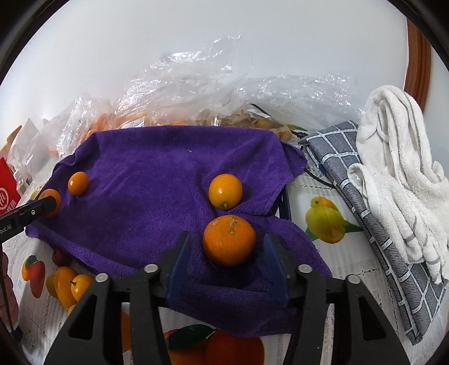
farther object (the blemished orange at (x=228, y=237) | the smaller orange at (x=78, y=183)) = The smaller orange.
the grey checked cloth at (x=331, y=148) distance to camera = 19.7 centimeters.
estimated width of the blemished orange at (x=228, y=237) = 3.9 centimeters.
